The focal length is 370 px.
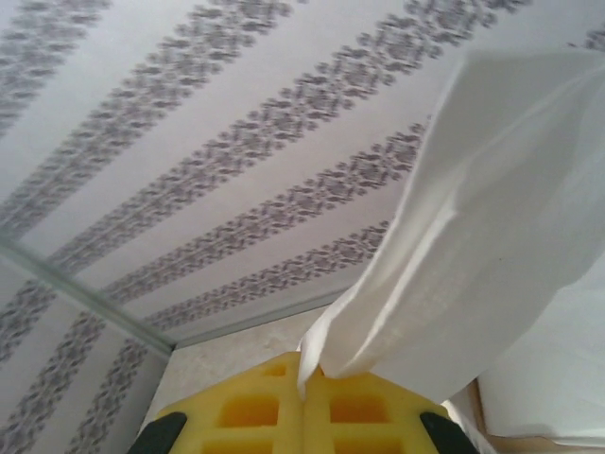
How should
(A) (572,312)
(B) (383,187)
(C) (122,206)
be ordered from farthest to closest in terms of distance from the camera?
(C) (122,206)
(B) (383,187)
(A) (572,312)

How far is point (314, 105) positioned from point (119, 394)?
83.3 centimetres

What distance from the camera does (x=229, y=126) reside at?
53.8 centimetres

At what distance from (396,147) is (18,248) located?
0.831 meters

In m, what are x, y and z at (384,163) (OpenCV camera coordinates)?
(0.118, -0.098, 0.540)

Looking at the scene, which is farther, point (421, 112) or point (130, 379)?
point (130, 379)

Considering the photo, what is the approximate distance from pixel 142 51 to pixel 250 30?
153 mm

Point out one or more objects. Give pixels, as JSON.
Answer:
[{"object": "white napkin", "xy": [492, 237]}]

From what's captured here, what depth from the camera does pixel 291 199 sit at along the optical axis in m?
0.614

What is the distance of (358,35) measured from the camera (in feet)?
1.401

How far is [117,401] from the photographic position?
0.888m

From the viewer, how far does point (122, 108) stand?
54.4 cm

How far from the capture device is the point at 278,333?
76.1 cm

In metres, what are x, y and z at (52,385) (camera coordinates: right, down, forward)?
(-0.541, 0.333, 0.794)

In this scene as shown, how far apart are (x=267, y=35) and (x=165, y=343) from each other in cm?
86.1

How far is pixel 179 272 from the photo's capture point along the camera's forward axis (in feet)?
2.643

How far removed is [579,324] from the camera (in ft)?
1.302
